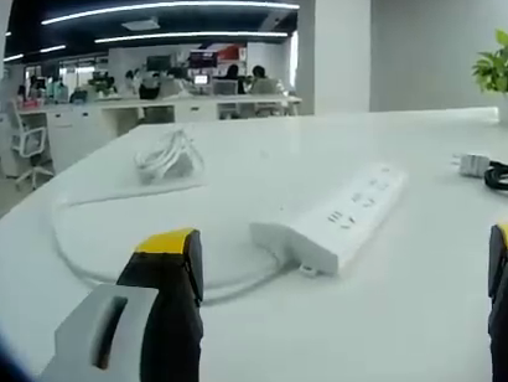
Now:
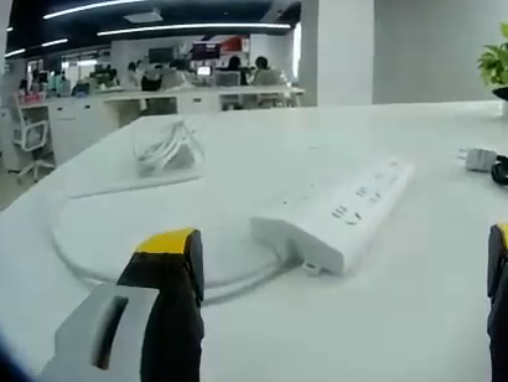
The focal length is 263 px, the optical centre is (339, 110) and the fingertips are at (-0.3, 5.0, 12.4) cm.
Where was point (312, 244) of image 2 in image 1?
[309, 248]
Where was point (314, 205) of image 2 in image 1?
[310, 210]
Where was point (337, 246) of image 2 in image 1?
[333, 249]
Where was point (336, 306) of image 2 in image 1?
[332, 306]
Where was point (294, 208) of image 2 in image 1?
[291, 214]
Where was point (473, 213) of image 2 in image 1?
[467, 218]
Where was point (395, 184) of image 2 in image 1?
[389, 189]
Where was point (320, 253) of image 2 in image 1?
[316, 256]
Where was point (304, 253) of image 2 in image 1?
[301, 256]
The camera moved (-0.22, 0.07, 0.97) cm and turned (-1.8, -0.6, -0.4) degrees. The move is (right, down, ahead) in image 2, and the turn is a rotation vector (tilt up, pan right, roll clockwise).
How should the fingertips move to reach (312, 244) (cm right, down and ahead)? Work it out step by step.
In image 1: (309, 248)
Lens distortion: too large to triangulate
Depth by eye: about 17.3 cm
Right of the camera: about -1.9 cm
Down from the camera: about 9.8 cm
Offset = (right, down, depth) - fingertips = (-1.9, 9.8, 17.3) - (-0.3, 5.0, 12.4) = (-1.6, 4.8, 4.9) cm
Would the fingertips close on that exact spot? no
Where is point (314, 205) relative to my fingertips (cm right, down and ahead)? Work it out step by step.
In image 1: (310, 210)
Lens distortion: small
With the camera's turn undone = (310, 210) rotated by (1.8, 0.6, 0.4) degrees = (312, 200)
Disparity in y = 200 - 205 = -5 px, too small to triangulate
Depth by eye: about 21.1 cm
Right of the camera: about -2.1 cm
Down from the camera: about 8.0 cm
Offset = (right, down, depth) - fingertips = (-2.1, 8.0, 21.1) - (-0.3, 5.0, 12.4) = (-1.8, 3.0, 8.7) cm
Would the fingertips close on that exact spot? no
